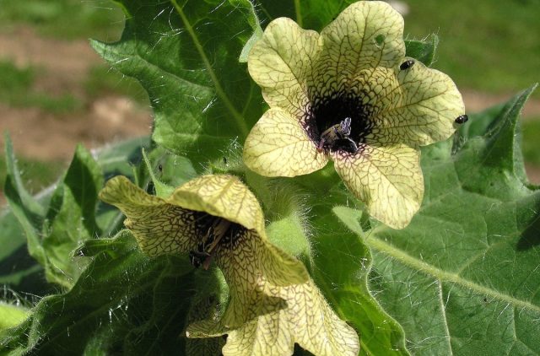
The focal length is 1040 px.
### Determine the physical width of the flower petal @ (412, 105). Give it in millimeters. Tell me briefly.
Probably around 11 mm.

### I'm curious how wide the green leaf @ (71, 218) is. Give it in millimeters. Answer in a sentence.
It's about 8 mm across.

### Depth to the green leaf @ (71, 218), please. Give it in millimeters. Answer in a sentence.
That's 172 mm.

